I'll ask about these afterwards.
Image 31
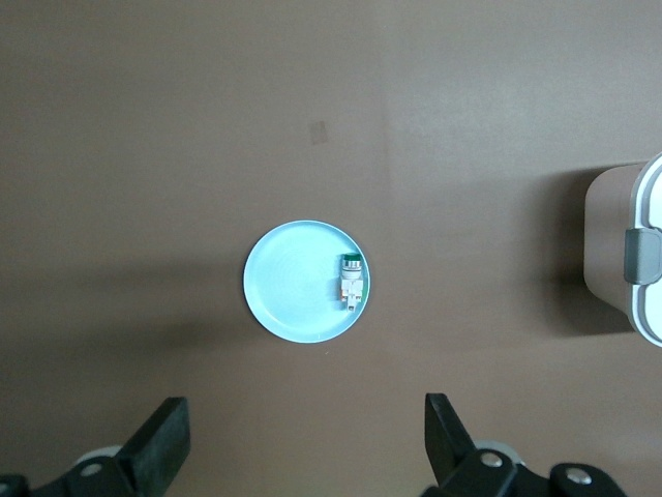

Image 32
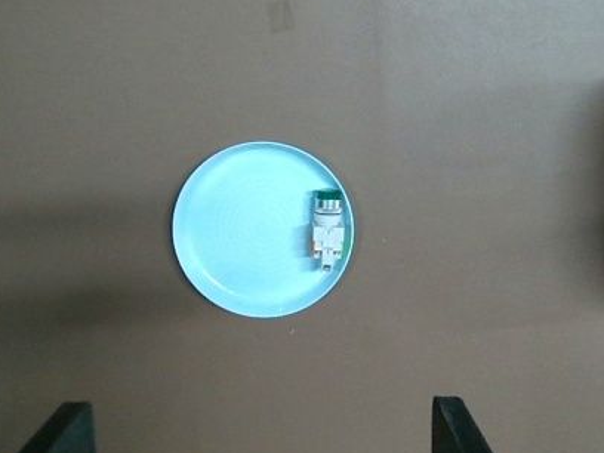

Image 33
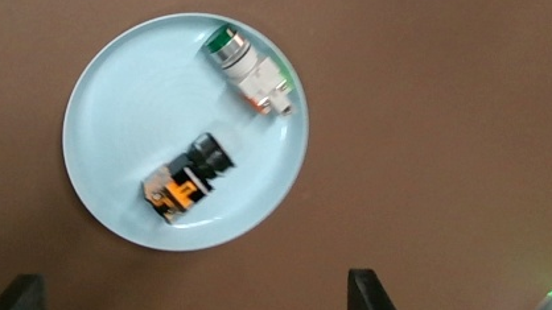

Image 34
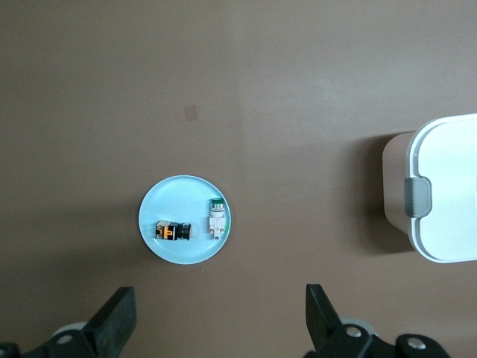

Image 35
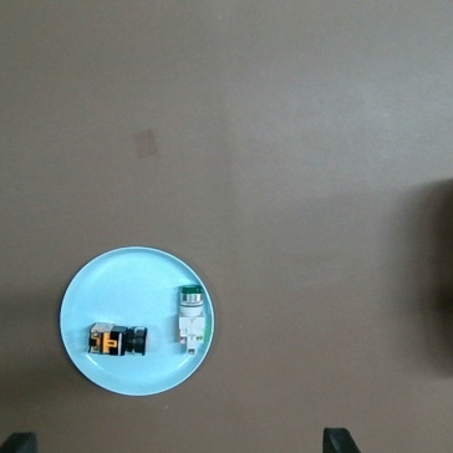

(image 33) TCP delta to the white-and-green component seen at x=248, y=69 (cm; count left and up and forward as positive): [-2, +6, +21]
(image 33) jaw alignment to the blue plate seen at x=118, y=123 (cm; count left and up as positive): [+8, +2]
